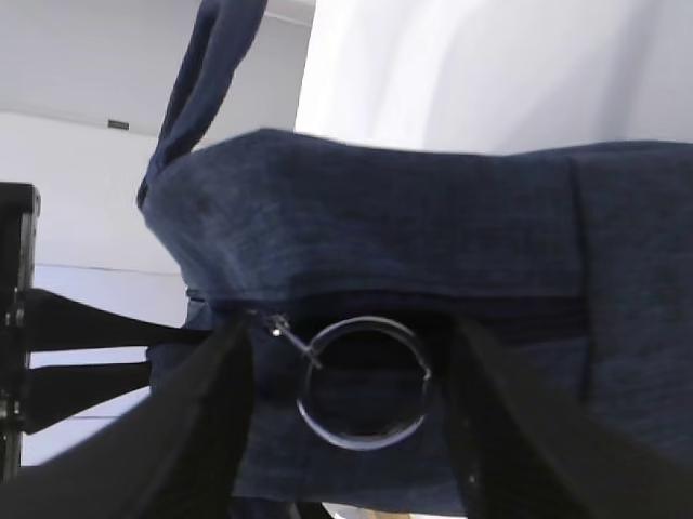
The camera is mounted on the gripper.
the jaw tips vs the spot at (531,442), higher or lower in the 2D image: Higher.
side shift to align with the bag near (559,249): 6 cm right.
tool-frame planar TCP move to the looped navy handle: 3 cm left, 7 cm up.
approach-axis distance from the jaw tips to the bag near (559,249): 3 cm.
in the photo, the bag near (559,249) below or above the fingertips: Above.
